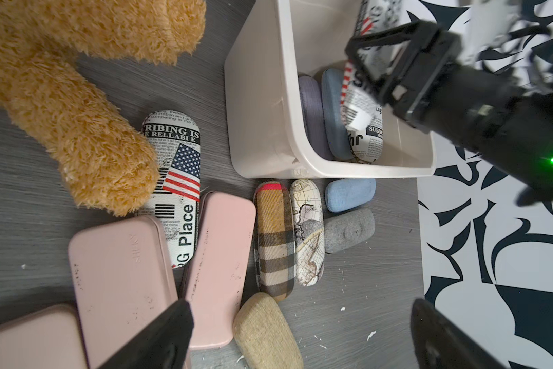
### fingers to the upright newspaper-print case at 380,10 how far
Answer in cm.
~28.3 cm

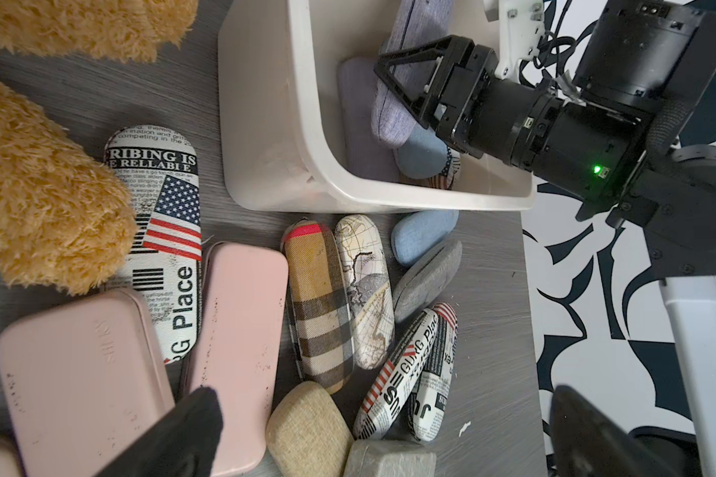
### fingers to the lilac case at 423,0 how far
Answer in cm.
~30.9 cm

